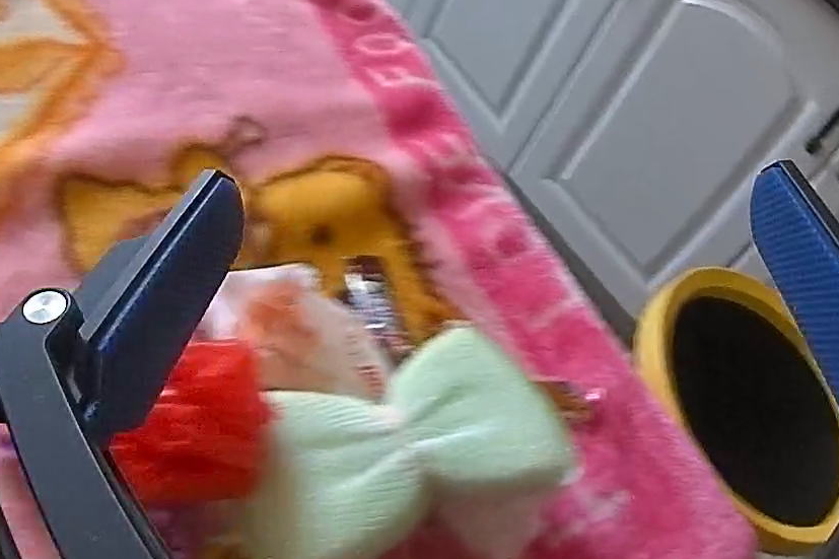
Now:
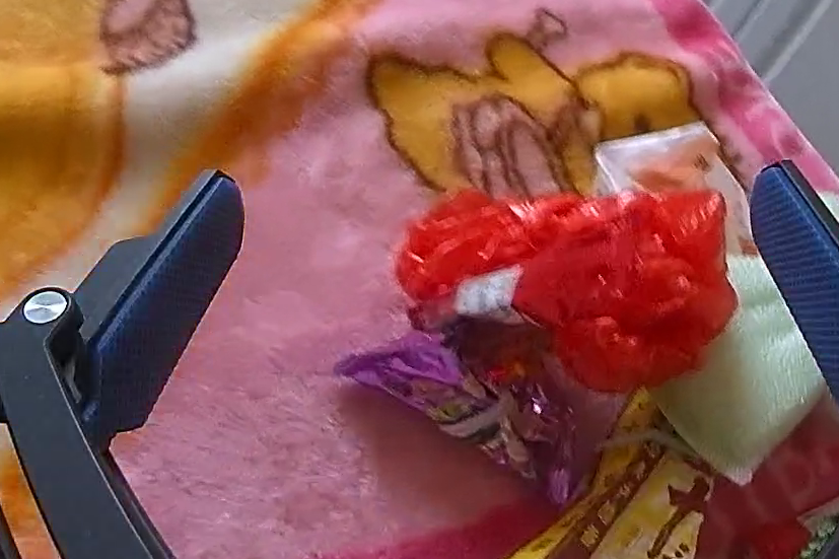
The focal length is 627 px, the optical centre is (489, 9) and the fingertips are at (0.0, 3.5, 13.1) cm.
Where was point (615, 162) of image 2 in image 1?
[235, 289]
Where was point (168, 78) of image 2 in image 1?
out of view
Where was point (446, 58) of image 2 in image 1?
[130, 173]
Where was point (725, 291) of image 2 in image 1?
[258, 437]
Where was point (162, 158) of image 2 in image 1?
out of view
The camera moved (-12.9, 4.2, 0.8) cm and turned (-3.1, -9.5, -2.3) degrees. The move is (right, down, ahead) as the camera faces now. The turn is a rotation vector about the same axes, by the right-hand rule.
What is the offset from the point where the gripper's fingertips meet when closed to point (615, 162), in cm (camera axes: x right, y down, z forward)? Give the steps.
In image 1: (235, 289)
Lens distortion: too large to triangulate
Depth by eye ≈ 24.3 cm
Right of the camera ≈ 5.1 cm
Down from the camera ≈ 6.2 cm
From the fingertips = (right, down, depth) − fingertips = (5.1, 6.2, 24.3) − (0.0, 3.5, 13.1) = (5.1, 2.7, 11.2) cm
Between the fingers? no
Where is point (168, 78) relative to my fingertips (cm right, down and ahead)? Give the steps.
In image 1: out of view, so can't triangulate
Depth by eye ≈ 23.9 cm
Right of the camera ≈ -13.5 cm
Down from the camera ≈ 2.9 cm
From the fingertips = (right, down, depth) − fingertips = (-13.5, 2.9, 23.9) − (0.0, 3.5, 13.1) = (-13.5, -0.6, 10.8) cm
Between the fingers? no
